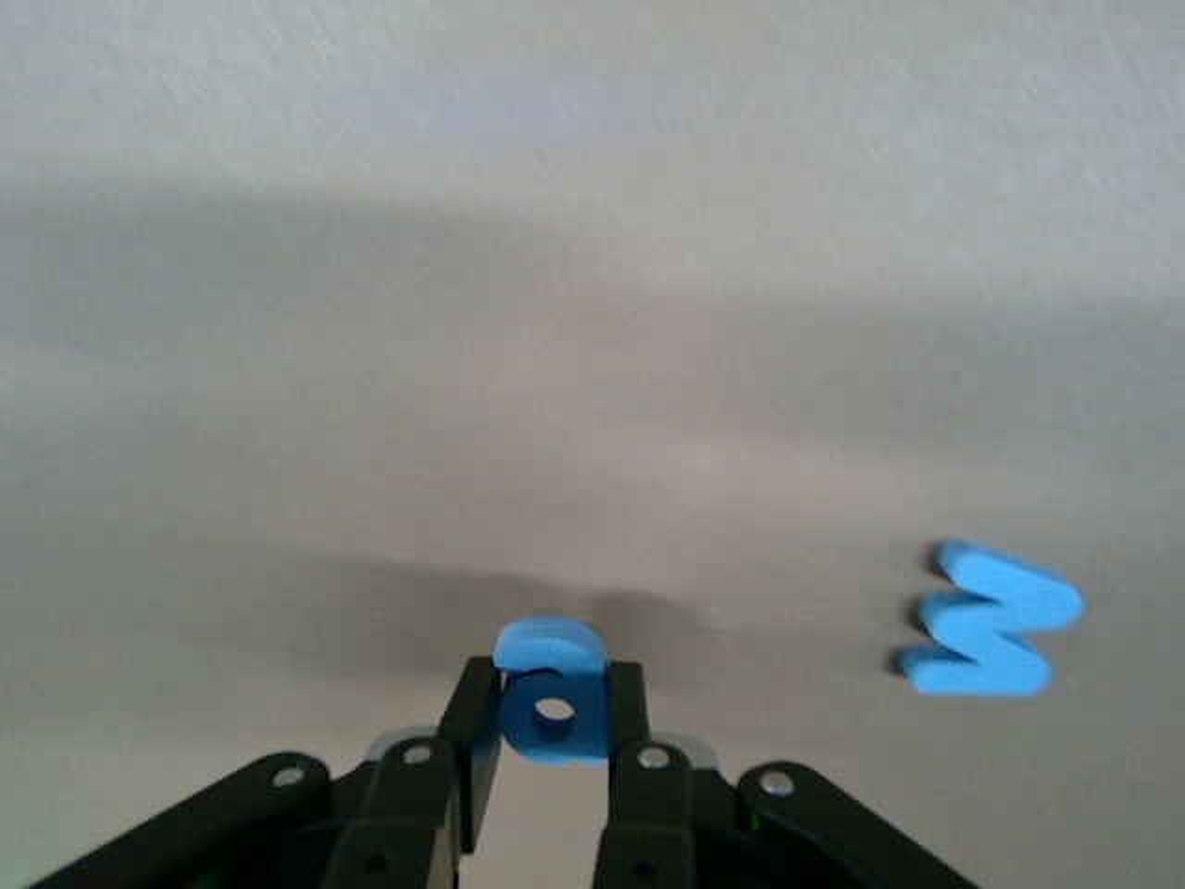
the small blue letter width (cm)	2
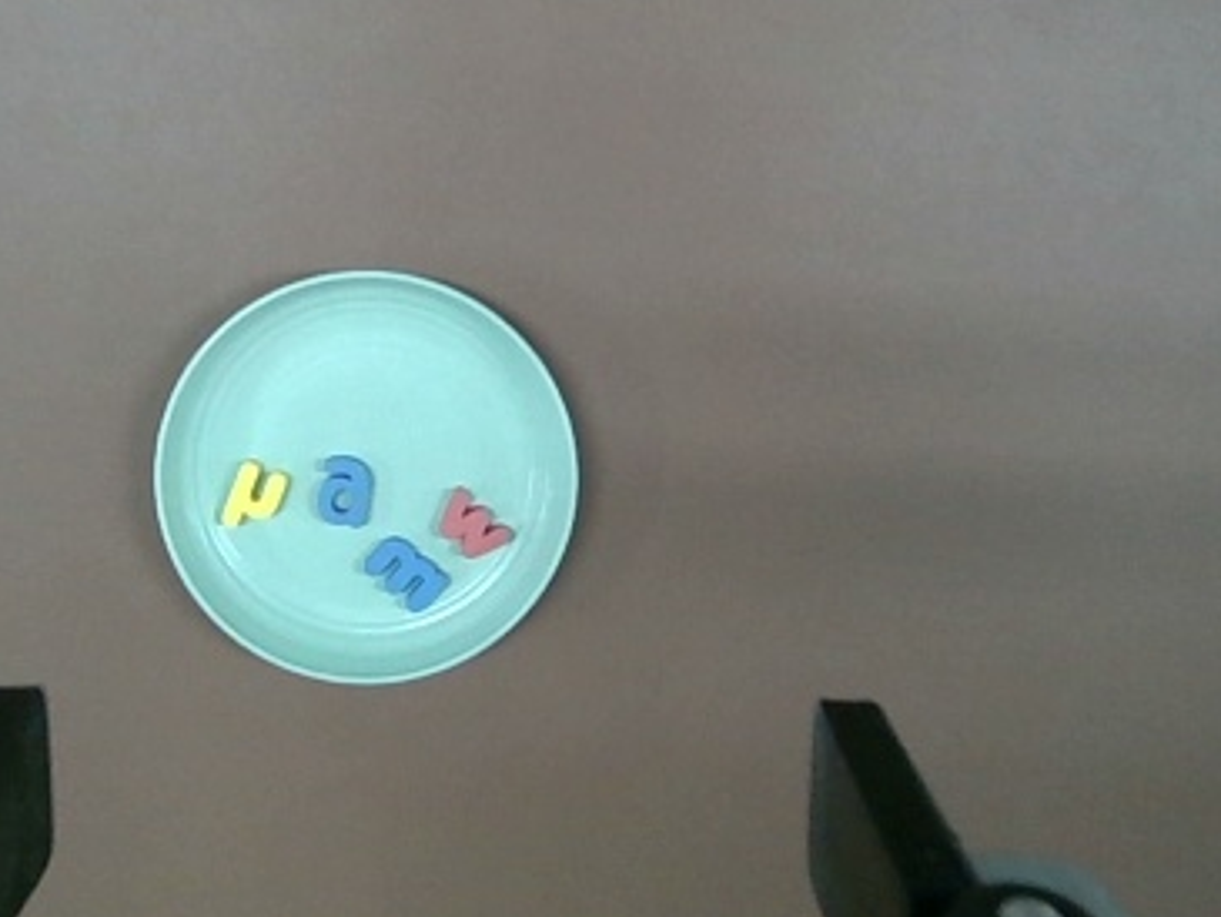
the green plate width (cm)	20
